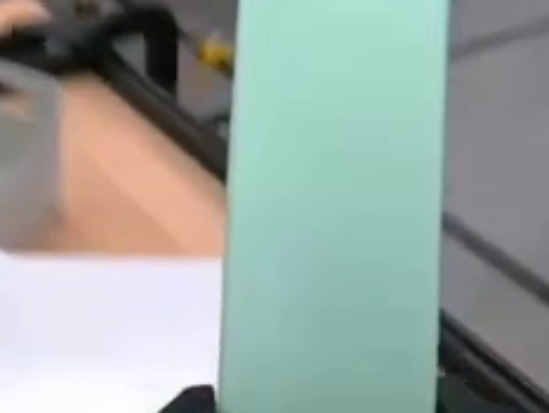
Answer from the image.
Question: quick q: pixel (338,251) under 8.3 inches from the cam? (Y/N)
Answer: Y

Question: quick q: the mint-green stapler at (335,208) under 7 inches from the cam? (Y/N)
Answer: Y

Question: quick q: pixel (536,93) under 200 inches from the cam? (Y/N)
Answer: Y

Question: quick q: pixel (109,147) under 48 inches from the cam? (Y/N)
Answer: Y

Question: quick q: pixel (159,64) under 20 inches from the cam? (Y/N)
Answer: N

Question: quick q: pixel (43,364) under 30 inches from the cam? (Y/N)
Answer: Y

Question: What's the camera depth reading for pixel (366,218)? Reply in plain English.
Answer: Somewhere near 3.7 inches.

